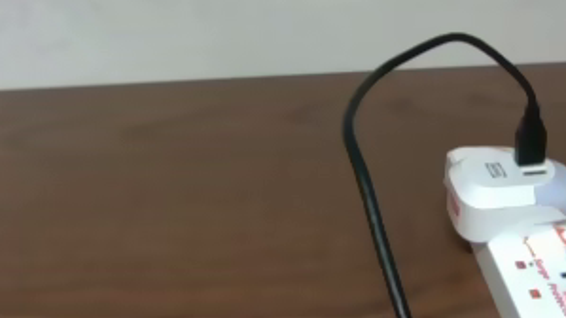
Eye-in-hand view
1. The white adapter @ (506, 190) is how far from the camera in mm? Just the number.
329
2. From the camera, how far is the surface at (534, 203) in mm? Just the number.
327
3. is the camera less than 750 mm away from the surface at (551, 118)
Yep.
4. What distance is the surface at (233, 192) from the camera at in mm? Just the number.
445
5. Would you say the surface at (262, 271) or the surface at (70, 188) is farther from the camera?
surface at (70, 188)
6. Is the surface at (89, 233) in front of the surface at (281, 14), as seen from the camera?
Yep.
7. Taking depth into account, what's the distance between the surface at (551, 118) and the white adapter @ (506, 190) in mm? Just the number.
212
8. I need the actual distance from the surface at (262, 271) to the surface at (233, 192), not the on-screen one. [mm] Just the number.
92
